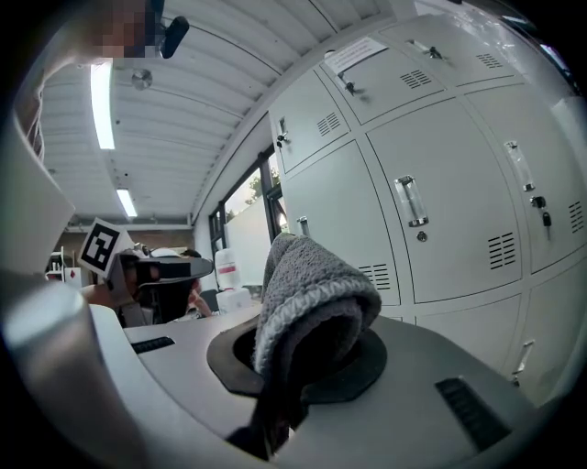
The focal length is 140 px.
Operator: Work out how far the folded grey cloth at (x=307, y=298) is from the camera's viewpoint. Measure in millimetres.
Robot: Close to 52 millimetres.
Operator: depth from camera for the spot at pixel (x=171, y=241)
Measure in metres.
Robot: The camera is 3.127 metres from the spot at pixel (x=171, y=241).
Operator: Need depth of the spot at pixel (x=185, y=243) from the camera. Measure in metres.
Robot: 3.375 metres or so.
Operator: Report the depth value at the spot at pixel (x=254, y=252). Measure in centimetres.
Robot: Looks like 202.1 centimetres.
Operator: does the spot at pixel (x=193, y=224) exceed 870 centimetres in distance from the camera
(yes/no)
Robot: no
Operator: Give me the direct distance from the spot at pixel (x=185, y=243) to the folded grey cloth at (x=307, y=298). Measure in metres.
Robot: They're about 4.659 metres apart.
